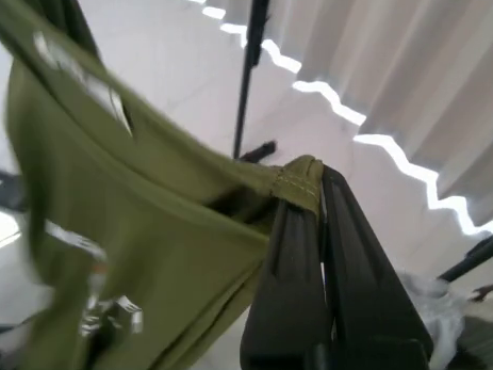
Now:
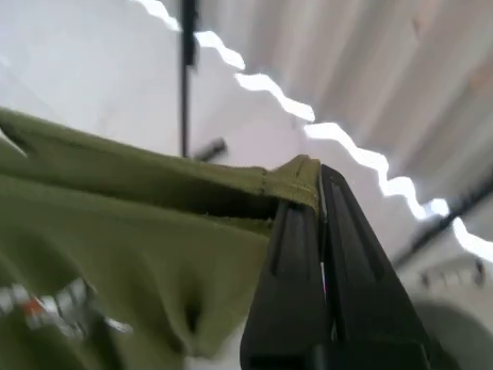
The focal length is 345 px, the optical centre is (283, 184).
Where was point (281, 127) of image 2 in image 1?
[333, 134]
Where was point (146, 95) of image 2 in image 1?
[205, 95]
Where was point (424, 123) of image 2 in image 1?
[485, 137]
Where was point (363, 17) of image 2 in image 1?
[428, 27]
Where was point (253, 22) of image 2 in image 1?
[314, 30]
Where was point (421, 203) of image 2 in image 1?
[473, 220]
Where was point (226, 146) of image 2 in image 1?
[276, 148]
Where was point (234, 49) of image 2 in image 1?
[293, 57]
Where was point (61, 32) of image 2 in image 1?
[133, 33]
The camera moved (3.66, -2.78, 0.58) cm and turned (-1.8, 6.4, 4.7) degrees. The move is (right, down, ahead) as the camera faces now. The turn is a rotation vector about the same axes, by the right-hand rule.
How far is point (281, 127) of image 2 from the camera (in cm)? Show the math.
Same point in image 1: (333, 134)
Lens distortion: small
Without the rotation = (333, 134) rotated by (1.8, -6.4, -4.7) degrees = (290, 121)
Parallax in x = 290 − 281 = 9 px, too small to triangulate
Depth by eye ≈ 149.9 cm
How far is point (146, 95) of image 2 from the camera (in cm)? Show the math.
Same point in image 1: (205, 95)
Lens distortion: small
Without the rotation = (205, 95) rotated by (1.8, -6.4, -4.7) degrees = (155, 89)
Parallax in x = 155 − 146 = 9 px, too small to triangulate
Depth by eye ≈ 143.3 cm
